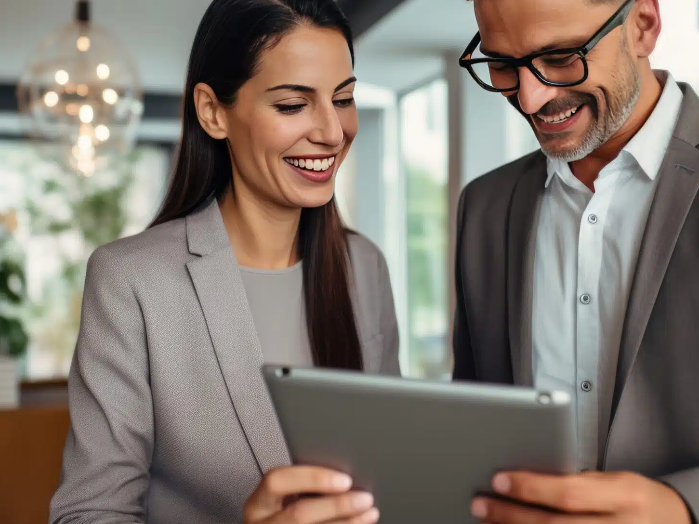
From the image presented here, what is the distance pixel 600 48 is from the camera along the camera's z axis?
1.37 metres

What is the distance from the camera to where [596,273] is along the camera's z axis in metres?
1.42

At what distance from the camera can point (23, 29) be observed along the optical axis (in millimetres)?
8102

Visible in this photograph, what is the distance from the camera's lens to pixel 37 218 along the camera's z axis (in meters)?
11.4

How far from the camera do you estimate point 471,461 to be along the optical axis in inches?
37.3

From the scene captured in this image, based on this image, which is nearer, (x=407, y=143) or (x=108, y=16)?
(x=108, y=16)

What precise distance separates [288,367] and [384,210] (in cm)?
913

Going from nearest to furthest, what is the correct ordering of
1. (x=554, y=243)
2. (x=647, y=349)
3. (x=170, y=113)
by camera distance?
1. (x=647, y=349)
2. (x=554, y=243)
3. (x=170, y=113)

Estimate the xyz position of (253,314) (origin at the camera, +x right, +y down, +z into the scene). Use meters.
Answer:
(-0.17, 0.09, 1.60)

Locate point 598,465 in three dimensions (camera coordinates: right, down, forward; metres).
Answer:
(0.39, 0.32, 1.37)

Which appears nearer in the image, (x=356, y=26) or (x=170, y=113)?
(x=356, y=26)

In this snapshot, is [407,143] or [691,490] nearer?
[691,490]

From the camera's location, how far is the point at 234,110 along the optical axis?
1543 mm

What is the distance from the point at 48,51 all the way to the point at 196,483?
270 cm

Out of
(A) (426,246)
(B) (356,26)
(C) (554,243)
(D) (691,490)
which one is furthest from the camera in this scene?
(A) (426,246)

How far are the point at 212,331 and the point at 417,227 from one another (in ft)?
25.5

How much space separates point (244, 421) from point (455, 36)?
5.89 metres

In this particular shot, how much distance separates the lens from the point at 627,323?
1.30m

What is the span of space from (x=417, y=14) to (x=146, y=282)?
17.2 ft

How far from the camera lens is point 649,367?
4.21 ft

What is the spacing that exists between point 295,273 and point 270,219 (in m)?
0.11

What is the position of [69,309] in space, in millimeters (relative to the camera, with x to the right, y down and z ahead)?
(-3430, 578, 11285)

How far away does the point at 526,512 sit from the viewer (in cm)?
94
